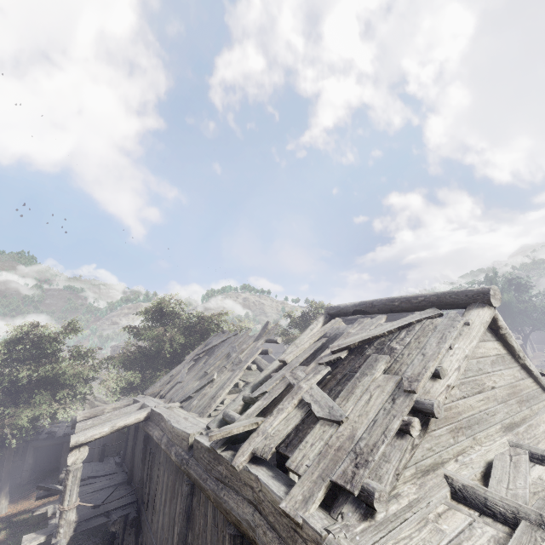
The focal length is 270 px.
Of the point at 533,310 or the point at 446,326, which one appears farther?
the point at 533,310

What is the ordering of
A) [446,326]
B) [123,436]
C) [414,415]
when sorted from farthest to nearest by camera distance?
[123,436] > [446,326] > [414,415]

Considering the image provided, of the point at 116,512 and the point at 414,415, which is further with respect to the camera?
the point at 116,512

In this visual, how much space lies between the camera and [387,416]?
382 centimetres

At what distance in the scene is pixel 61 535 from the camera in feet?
26.2

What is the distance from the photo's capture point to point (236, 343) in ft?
42.3

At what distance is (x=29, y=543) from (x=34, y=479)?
1923cm

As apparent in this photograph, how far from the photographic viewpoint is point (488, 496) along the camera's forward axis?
3.40m

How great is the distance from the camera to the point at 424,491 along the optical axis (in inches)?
137

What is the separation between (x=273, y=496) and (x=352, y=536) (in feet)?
3.76

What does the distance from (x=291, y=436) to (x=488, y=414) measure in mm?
3763

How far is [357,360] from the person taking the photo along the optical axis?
5.64 m

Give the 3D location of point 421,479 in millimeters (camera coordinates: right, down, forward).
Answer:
(1986, 2772, 3643)

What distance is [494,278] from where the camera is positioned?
37.2 meters

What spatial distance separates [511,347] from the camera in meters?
6.04

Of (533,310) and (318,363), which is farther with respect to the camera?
(533,310)

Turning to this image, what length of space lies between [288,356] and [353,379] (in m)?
2.61

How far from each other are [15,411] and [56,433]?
8.46 meters

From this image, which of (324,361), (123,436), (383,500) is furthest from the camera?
(123,436)

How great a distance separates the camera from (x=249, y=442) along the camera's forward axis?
185 inches

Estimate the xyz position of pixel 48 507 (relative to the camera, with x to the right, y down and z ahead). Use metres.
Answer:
(-8.04, 8.44, 9.77)

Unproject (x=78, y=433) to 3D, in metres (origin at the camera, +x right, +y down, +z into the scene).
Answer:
(-6.25, 5.20, 8.79)

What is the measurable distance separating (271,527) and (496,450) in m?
4.03
